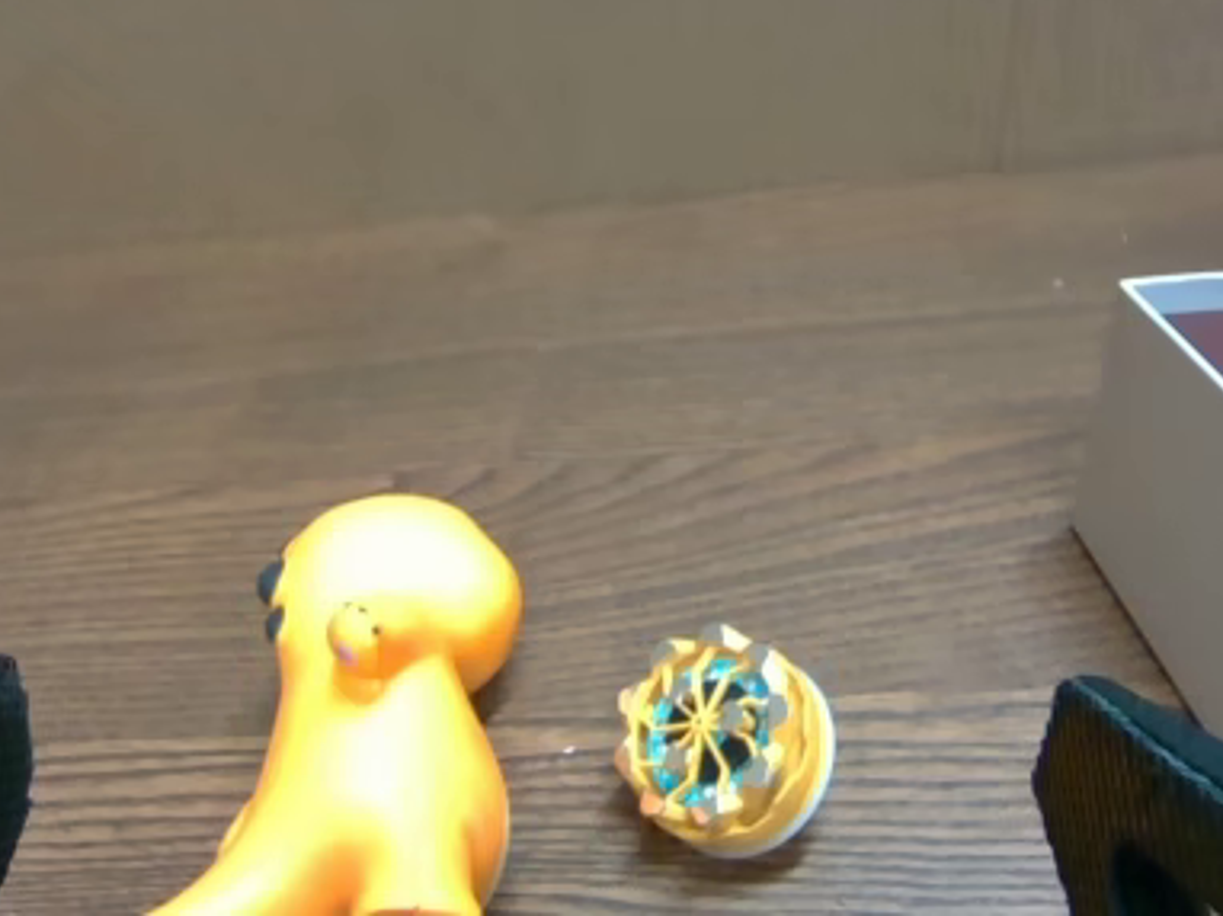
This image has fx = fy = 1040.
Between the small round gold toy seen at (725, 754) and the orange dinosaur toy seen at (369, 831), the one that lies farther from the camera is the small round gold toy.
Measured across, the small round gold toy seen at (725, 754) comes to 1.9 in.
